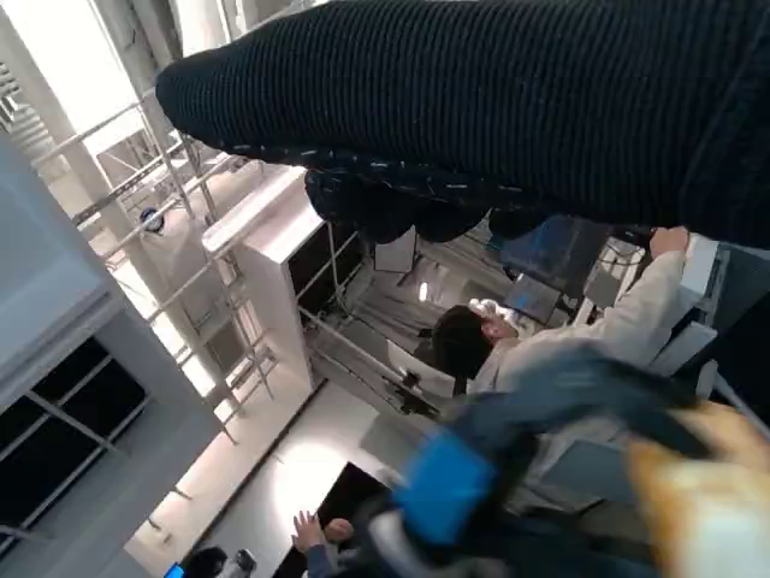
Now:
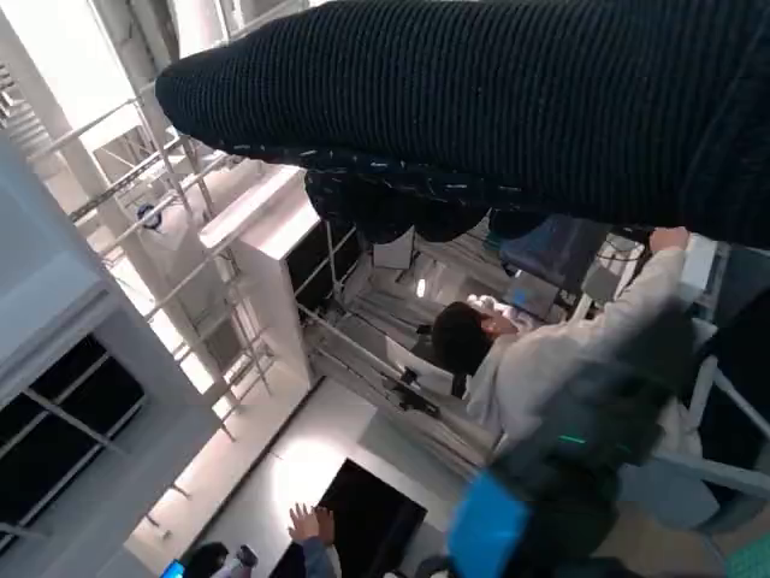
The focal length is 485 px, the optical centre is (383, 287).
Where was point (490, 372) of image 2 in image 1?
[490, 376]
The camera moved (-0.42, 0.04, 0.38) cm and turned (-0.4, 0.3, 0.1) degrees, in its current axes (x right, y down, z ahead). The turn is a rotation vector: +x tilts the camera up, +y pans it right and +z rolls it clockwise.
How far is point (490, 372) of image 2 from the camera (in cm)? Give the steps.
Match in image 1: (490, 376)
Lens distortion: small
With the camera's turn undone = (490, 376) rotated by (0.4, -0.3, -0.1) degrees = (487, 372)
Disparity in x = 487 - 490 = -3 px, too small to triangulate
Depth ≈ 123.5 cm
